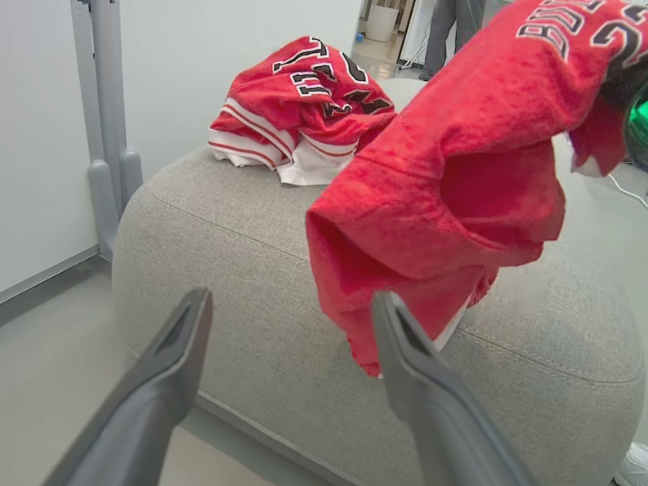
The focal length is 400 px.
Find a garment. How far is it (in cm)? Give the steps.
Pixel: (306, 111)
Opposite edges: (246, 164), (352, 62)
Size in pixels = sqrt((352 - 246)^2 + (164 - 62)^2) = 147 px
Actual size ≈ 14.7 cm
Distance from the camera = focal length * actual size / size in pixels = 400 * 14.7 / 147 = 40.0 cm
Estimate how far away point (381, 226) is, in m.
0.174
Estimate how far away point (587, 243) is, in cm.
40.5
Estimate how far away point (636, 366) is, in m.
0.322
